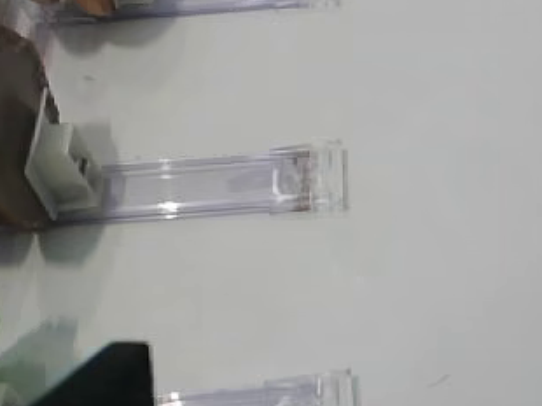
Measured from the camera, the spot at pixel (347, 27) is 47.9 centimeters away.
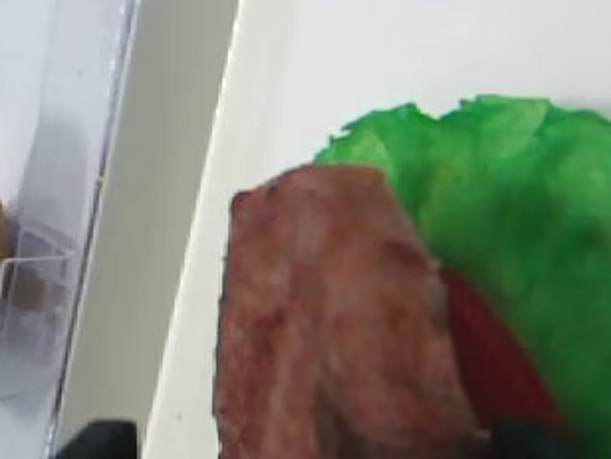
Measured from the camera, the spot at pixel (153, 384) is 25.4 centimeters away.
